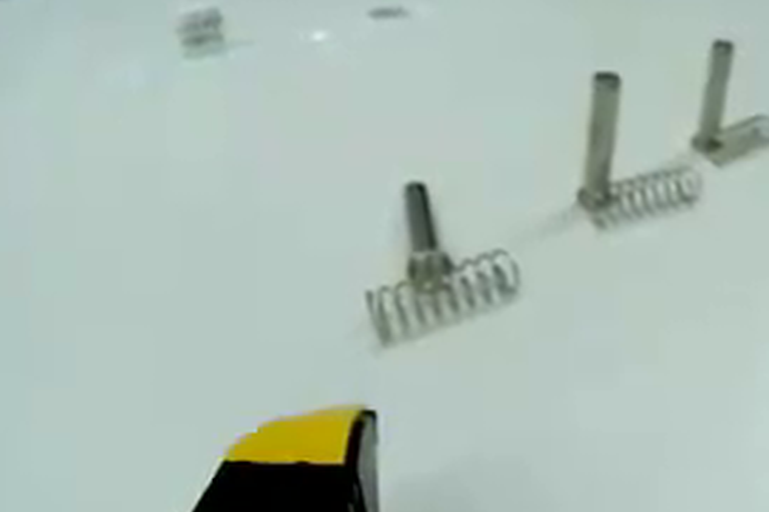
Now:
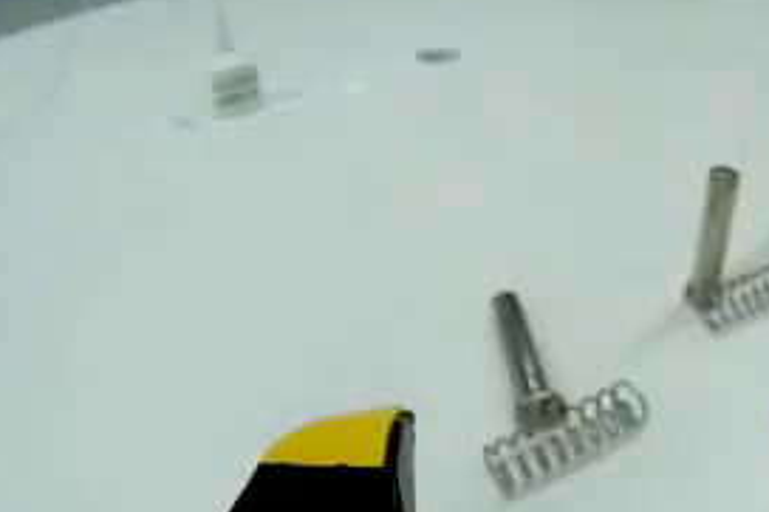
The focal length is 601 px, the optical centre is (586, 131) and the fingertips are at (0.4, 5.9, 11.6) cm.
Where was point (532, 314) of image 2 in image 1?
[436, 201]
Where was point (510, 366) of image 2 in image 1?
[412, 244]
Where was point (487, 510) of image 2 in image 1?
[365, 351]
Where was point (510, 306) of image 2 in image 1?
[418, 194]
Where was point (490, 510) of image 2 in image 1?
[368, 351]
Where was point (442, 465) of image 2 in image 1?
[331, 326]
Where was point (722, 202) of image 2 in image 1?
[606, 104]
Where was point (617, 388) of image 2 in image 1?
[495, 256]
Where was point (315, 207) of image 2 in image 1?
[260, 125]
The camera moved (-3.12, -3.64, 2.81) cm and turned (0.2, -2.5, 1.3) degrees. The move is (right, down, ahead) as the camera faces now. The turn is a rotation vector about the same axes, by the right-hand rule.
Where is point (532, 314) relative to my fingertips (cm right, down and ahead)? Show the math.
In image 1: (436, 201)
Lens distortion: small
Without the rotation = (436, 201) rotated by (-0.2, 2.5, -1.3) degrees = (465, 205)
Shift in y = 205 - 314 = -109 px
Pixels from centre = 205 - 131 = 74 px
Depth = (focal length * move down - pixels from centre * move ahead) / shift = (601 * (-3.64) - 74 * 2.81) / (-109) = (-2187.64 - 207.94) / (-109) = -2395.58 / (-109) = 22.0 cm
Right of the camera: about -2.0 cm
Down from the camera: about 6.9 cm
From the fingertips = (right, down, depth) - fingertips = (-2.0, 6.9, 22.0) - (0.4, 5.9, 11.6) = (-2.4, 1.0, 10.4) cm
Is that point where the fingertips would close? no
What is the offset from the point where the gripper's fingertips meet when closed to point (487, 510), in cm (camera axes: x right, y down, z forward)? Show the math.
In image 1: (365, 351)
Lens distortion: too large to triangulate
Estimated depth: about 14.5 cm
Right of the camera: about -2.8 cm
Down from the camera: about 10.8 cm
From the fingertips = (right, down, depth) - fingertips = (-2.8, 10.8, 14.5) - (0.4, 5.9, 11.6) = (-3.2, 4.9, 2.9) cm
Is that point where the fingertips would close? no
